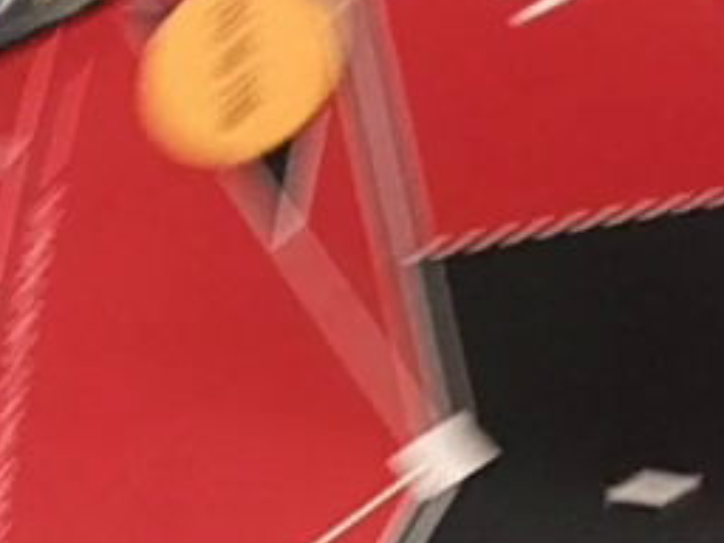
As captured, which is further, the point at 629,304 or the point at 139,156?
the point at 139,156

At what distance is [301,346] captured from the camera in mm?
219

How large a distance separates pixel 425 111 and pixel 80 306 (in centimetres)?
9.6

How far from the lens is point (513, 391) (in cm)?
20.5

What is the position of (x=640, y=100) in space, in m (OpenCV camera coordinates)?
(0.061, -0.039, 0.210)

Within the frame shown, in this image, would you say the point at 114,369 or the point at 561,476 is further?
the point at 114,369

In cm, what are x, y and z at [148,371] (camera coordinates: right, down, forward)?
(-5.1, 2.3, 22.7)

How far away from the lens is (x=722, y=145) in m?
0.204

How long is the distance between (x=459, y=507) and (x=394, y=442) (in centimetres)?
2.0

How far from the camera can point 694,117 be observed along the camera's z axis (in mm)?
207

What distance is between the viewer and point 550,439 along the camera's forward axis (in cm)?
20.2

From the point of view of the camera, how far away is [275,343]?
22.0 centimetres

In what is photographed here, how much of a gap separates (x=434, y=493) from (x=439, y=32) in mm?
106

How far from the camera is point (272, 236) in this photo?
0.739 feet

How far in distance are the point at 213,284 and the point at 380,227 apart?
0.136 ft

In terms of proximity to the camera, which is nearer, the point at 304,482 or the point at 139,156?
the point at 304,482

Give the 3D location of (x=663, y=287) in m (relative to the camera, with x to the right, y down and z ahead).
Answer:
(0.064, 0.003, 0.201)

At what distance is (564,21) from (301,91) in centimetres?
6.3

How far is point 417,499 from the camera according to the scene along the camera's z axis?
0.206 metres

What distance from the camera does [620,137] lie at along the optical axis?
210 millimetres

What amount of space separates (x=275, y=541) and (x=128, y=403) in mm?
49
